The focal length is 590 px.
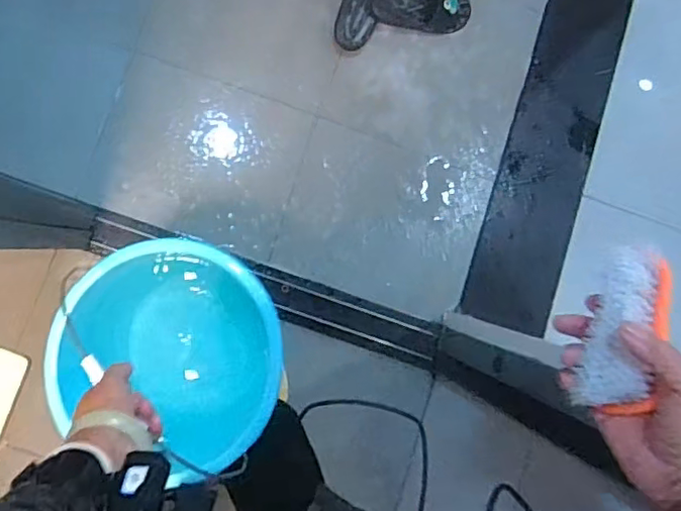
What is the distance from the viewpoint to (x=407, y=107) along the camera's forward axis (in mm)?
1196

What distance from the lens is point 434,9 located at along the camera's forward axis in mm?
1172

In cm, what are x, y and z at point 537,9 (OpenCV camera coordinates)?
(42.7, -53.8, 125.7)

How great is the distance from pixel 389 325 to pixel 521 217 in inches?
14.12

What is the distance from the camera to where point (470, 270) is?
1247 mm

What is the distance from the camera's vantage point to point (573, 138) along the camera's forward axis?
1.255 meters

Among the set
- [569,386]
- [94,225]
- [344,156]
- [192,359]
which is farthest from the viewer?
[344,156]

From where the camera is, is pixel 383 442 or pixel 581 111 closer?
pixel 383 442

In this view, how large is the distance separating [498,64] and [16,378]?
114.0 centimetres

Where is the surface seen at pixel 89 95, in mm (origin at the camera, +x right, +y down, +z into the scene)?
(-506, -322, 1117)

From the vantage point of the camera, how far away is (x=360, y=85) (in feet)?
3.830

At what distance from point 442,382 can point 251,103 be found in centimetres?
65.9

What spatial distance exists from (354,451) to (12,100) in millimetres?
943

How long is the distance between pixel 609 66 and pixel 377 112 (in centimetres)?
50.8

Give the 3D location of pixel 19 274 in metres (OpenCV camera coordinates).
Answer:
(-0.613, 0.034, 1.095)

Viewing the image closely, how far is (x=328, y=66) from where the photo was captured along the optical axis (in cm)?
118.1

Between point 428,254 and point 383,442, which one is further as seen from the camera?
point 428,254

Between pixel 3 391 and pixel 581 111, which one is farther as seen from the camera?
pixel 581 111

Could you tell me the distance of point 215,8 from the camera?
3.908 feet

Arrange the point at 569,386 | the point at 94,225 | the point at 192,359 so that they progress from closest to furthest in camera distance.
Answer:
the point at 569,386, the point at 192,359, the point at 94,225

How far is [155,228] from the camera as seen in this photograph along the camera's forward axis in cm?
112.0

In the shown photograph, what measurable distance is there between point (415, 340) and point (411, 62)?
22.36 inches

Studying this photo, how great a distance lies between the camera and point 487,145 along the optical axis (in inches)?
49.03
